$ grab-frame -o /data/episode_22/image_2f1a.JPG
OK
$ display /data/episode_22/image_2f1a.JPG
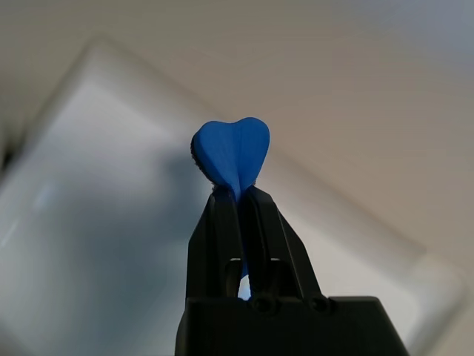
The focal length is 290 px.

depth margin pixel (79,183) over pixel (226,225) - 4.2 inches
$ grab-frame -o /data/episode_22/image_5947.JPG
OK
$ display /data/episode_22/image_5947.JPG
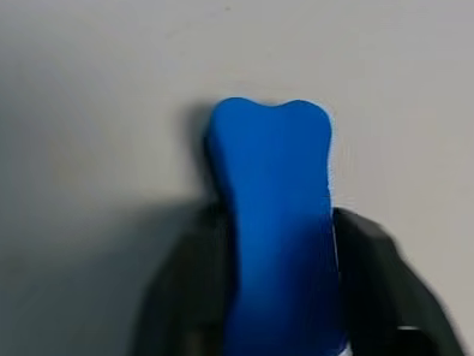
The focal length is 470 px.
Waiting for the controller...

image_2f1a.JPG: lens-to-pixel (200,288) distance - 3.0 inches
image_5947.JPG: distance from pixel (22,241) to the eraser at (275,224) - 2.7 inches
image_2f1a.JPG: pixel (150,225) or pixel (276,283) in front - pixel (276,283)
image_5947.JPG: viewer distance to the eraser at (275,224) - 4.7 inches
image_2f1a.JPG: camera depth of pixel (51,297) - 7.8 inches
